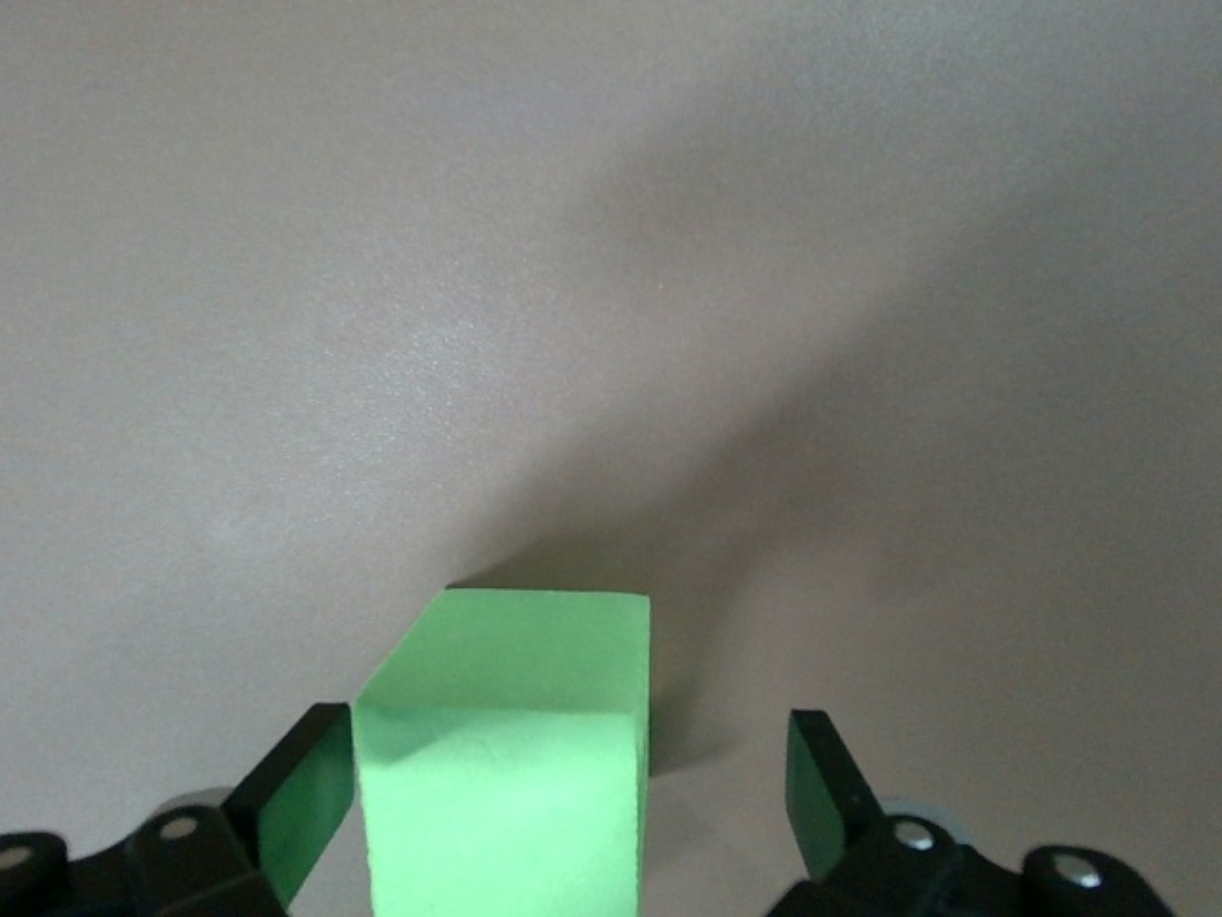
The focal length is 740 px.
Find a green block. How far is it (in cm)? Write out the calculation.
Pixel: (503, 725)
Endpoints: (356, 753), (646, 753)
Size in the image = 646 - 356 = 290 px
True size ≈ 6.1 cm
Distance from the camera = focal length · true size / size in the image = 740 · 6.1 / 290 = 15.6 cm
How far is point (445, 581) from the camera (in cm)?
20.9
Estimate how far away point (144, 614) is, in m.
0.215
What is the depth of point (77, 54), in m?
0.181
